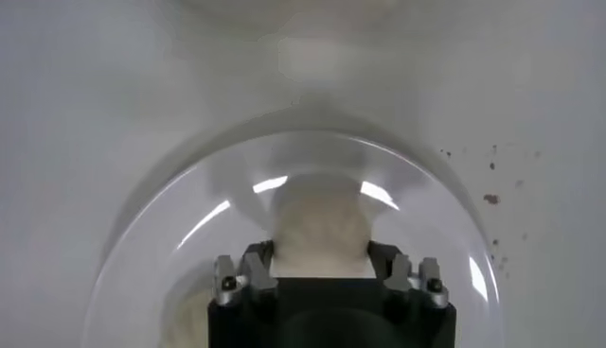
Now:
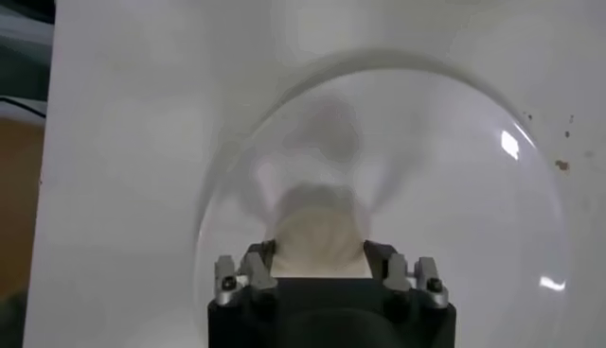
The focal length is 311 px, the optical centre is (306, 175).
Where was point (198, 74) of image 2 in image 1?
[81, 158]
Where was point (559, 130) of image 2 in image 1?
[482, 163]
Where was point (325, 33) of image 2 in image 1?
[212, 98]
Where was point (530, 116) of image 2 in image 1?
[449, 153]
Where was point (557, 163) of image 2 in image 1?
[485, 197]
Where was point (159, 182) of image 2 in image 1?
[50, 276]
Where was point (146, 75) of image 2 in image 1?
[25, 166]
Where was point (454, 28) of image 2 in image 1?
[352, 74]
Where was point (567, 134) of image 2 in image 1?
[492, 166]
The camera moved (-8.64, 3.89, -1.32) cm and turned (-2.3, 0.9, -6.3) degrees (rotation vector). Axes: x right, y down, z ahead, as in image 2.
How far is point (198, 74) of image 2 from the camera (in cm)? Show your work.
Same point in image 1: (81, 158)
Lens distortion: small
With the camera's turn undone = (81, 158) rotated by (2.3, -0.9, 6.3) degrees = (76, 120)
Parallax in x = 76 - 198 = -122 px
Pixels from centre = 76 - 306 = -230 px
Depth = (focal length * move right - pixels from centre * move ahead) / parallax = (311 * (-8.64) - (-230) * (-1.32)) / (-122) = (-2687.04 - 303.6) / (-122) = -2990.64 / (-122) = 24.5 cm
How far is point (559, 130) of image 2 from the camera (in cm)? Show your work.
Same point in image 1: (482, 163)
Lens distortion: small
With the camera's turn undone = (482, 163) rotated by (2.3, -0.9, 6.3) degrees = (477, 170)
Parallax in x = 477 - 559 = -82 px
Pixels from centre = 477 - 306 = 171 px
Depth = (focal length * move right - pixels from centre * move ahead) / parallax = (311 * (-8.64) - 171 * (-1.32)) / (-82) = (-2687.04 - (-225.72)) / (-82) = -2461.32 / (-82) = 30.0 cm
